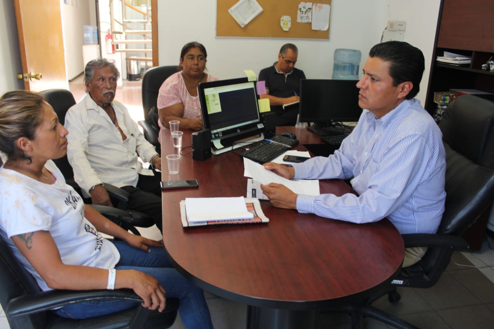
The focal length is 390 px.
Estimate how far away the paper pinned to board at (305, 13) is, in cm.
408.6
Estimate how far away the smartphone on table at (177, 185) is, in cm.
169.4
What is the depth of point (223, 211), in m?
1.44
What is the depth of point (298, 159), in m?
2.08
